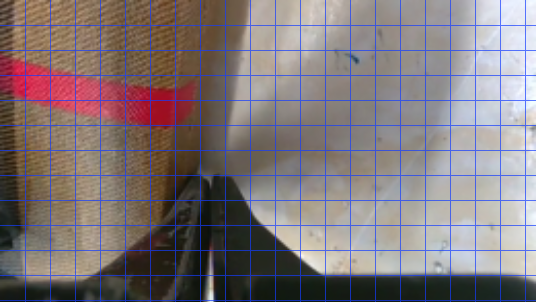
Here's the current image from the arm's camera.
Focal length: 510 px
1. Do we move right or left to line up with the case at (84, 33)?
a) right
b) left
b
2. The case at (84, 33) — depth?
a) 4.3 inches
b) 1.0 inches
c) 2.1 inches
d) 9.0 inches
a
